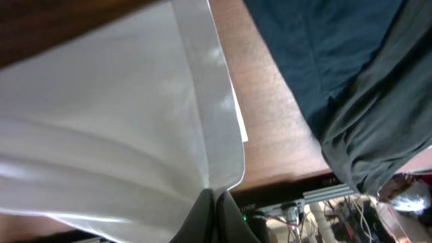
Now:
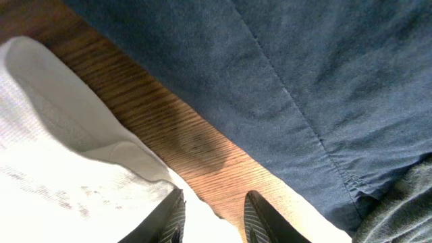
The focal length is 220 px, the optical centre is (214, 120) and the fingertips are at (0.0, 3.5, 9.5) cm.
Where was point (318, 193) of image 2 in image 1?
[306, 94]
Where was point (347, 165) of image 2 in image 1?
[324, 72]
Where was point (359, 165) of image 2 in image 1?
[331, 73]
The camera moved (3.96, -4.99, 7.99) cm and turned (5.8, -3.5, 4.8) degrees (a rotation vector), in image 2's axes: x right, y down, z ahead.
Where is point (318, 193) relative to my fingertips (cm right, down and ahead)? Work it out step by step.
Same point in image 1: (306, 94)
Lens distortion: small
Without the rotation = (306, 94) rotated by (-5.8, 3.5, -4.8) degrees = (320, 108)
Parallax in y = 108 - 193 = -85 px
Pixels from centre = 108 - 120 = -12 px
Depth = (focal length × move down - pixels from centre × move ahead) / parallax = (220 × (-4.99) - (-12) × 7.99) / (-85) = (-1097.8 - (-95.88)) / (-85) = -1001.92 / (-85) = 11.8 cm
Right of the camera = (x - centre x) × depth / focal length = (318 - 214) × 11.8 / 220 = 5.6 cm
Down from the camera = (y - centre y) × depth / focal length = (193 - 120) × 11.8 / 220 = 3.9 cm
Offset = (right, down, depth) - fingertips = (5.6, 3.9, 11.8) - (0.0, 3.5, 9.5) = (5.6, 0.4, 2.3) cm
Between the fingers? no
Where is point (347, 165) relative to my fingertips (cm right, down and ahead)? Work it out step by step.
Same point in image 1: (324, 72)
Lens distortion: small
Without the rotation = (324, 72) rotated by (-5.8, 3.5, -4.8) degrees = (335, 84)
Parallax in y = 84 - 165 = -81 px
Pixels from centre = 84 - 120 = -36 px
Depth = (focal length × move down - pixels from centre × move ahead) / parallax = (220 × (-4.99) - (-36) × 7.99) / (-81) = (-1097.8 - (-287.64)) / (-81) = -810.16 / (-81) = 10.0 cm
Right of the camera ≈ 6.2 cm
Down from the camera ≈ 2.1 cm
Offset = (right, down, depth) - fingertips = (6.2, 2.1, 10.0) - (0.0, 3.5, 9.5) = (6.2, -1.4, 0.5) cm
Between the fingers? no
